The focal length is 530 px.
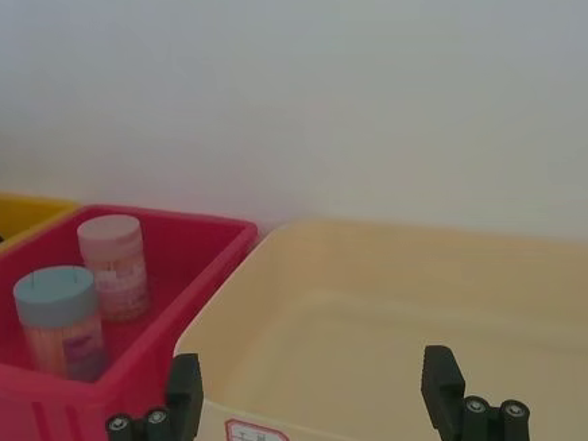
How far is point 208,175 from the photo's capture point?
1.576 ft

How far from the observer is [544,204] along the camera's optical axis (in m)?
0.407

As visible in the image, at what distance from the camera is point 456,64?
1.273ft

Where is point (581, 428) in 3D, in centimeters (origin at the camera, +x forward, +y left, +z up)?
(31.6, -17.6, -12.7)

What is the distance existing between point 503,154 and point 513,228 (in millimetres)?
61

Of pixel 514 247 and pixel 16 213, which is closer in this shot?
pixel 514 247

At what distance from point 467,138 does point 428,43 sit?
0.075 metres

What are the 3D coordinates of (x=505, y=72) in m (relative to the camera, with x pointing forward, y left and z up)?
(0.381, -0.150, 0.105)

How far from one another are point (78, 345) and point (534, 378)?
0.306 meters

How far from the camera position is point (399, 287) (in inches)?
17.63

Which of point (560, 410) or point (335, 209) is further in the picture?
point (335, 209)

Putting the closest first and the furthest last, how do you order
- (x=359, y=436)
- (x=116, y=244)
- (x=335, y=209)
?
1. (x=359, y=436)
2. (x=116, y=244)
3. (x=335, y=209)

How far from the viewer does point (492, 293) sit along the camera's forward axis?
0.417 meters

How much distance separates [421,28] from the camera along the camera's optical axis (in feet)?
1.264

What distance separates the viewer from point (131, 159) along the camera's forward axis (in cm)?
49.6

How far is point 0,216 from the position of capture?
52.9cm

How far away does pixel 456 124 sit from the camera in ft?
1.325

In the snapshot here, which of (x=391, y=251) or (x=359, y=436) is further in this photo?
(x=391, y=251)

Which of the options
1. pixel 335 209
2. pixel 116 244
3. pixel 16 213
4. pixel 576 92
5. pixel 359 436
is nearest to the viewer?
pixel 359 436

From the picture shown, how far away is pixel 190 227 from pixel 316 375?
18.2 centimetres

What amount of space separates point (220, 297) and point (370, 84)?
7.85 inches

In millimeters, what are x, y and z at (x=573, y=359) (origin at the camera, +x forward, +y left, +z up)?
(369, -198, -98)

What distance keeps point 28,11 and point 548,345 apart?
50.7 cm
